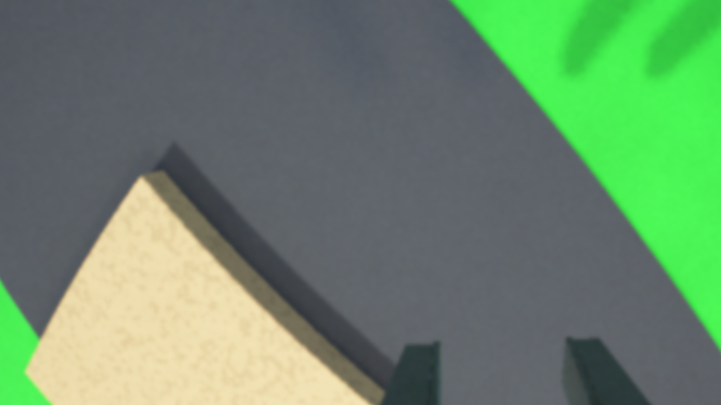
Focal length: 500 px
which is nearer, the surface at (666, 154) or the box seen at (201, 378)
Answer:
the surface at (666, 154)
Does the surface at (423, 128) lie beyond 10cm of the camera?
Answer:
yes
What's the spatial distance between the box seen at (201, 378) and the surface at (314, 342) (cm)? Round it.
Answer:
~6cm
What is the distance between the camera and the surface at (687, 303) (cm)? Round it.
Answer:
~21cm
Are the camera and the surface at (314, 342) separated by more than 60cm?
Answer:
no
